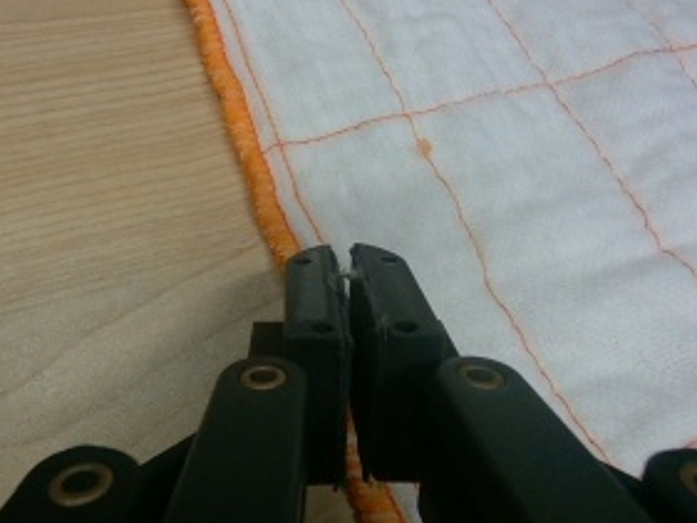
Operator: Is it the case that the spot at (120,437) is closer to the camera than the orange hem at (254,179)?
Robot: Yes
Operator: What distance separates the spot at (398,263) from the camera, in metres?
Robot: It's 0.095 m away.
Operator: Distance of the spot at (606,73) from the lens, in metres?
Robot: The camera is 0.168 m from the spot at (606,73).
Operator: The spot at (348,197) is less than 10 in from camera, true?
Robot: Yes
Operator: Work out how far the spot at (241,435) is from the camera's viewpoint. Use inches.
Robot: That's 2.3 in.
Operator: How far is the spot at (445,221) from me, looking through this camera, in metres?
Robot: Approximately 0.132 m.
